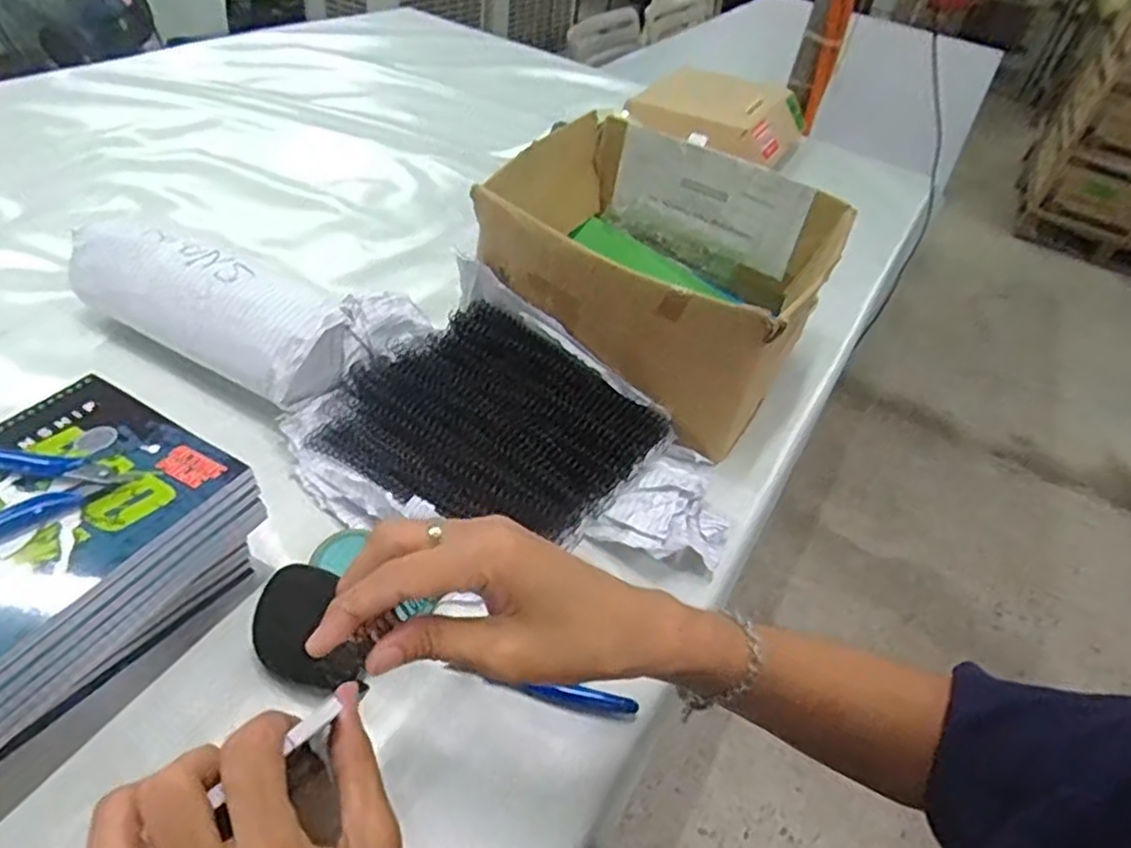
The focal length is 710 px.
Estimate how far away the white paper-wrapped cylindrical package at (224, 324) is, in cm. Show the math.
Endpoints: (77, 233), (345, 370)
Real span ≈ 26.8 cm
Span in the image = sqrt((345 - 77)^2 + (370 - 233)^2) = 301 px
Distance from the camera = focal length * real span / span in the image = 710 * 26.8 / 301 = 63.2 cm
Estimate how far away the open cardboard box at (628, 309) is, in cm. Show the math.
Endpoints: (472, 186), (786, 358)
Real span ≈ 36.3 cm
Span in the image = sqrt((786 - 472)^2 + (358 - 186)^2) = 358 px
Distance from the camera = focal length * real span / span in the image = 710 * 36.3 / 358 = 72.0 cm
